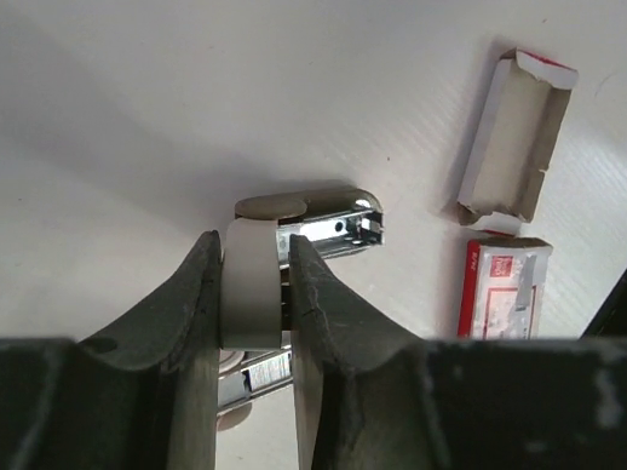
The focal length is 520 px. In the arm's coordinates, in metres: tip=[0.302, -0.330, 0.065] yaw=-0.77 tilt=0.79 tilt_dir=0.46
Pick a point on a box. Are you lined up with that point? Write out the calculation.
Box: at (507, 261)
Going straight down, the gripper lands at: (257, 244)
Gap right in the picture ≈ 0.130 m
Gap up in the picture ≈ -0.030 m
Picture right, in the arm's axes = (cos(yaw), sin(yaw)) = (cos(-0.77), sin(-0.77)) = (0.718, -0.696)
Picture up, in the arm's axes = (-sin(yaw), cos(yaw)) = (0.696, 0.718)
Move = gap right * picture right + gap up * picture up = 0.130 * (0.718, -0.696) + (-0.030) * (0.696, 0.718) = (0.072, -0.112) m
Target = tip + move = (0.302, -0.330) + (0.072, -0.112) = (0.374, -0.442) m
Length of the move = sqrt(0.072^2 + (-0.112)^2) = 0.133 m
Lined up (within 0.02 m)? 0.133 >= 0.02, so no
